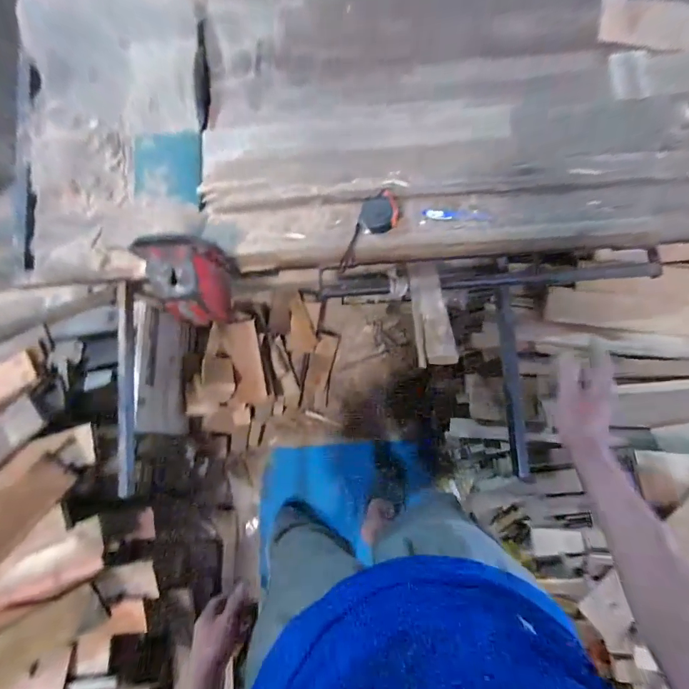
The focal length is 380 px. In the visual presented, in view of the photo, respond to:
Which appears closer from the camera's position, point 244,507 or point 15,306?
point 244,507

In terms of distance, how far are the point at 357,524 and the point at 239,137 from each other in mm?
1188

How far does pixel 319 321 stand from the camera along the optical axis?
1.400m

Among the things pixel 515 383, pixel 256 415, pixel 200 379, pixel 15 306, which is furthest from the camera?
pixel 15 306

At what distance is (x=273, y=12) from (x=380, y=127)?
36.2 centimetres

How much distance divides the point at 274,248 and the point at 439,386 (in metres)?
0.810

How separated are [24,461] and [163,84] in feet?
2.871

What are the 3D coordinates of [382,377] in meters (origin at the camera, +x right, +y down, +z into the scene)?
(0.138, 0.120, 1.398)

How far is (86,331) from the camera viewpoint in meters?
1.167

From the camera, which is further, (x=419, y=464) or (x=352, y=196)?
(x=419, y=464)

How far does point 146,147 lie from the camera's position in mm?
800

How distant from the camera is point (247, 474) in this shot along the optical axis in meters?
1.302

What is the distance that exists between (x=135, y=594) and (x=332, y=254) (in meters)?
0.911

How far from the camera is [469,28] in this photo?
0.806 metres

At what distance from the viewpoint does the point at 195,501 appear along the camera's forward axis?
4.014 ft

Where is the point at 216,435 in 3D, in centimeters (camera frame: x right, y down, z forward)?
(-42.0, 29.9, 125.8)

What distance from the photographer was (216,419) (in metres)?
1.240

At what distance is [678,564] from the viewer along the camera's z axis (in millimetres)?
383

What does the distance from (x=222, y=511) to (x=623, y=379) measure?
1278 millimetres

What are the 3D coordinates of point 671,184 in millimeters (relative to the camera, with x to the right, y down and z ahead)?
(605, -296, 709)

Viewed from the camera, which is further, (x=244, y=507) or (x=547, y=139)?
(x=244, y=507)

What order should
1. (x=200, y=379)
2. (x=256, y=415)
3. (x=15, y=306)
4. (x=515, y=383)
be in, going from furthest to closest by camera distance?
1. (x=15, y=306)
2. (x=256, y=415)
3. (x=200, y=379)
4. (x=515, y=383)

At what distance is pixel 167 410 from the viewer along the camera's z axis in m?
1.164
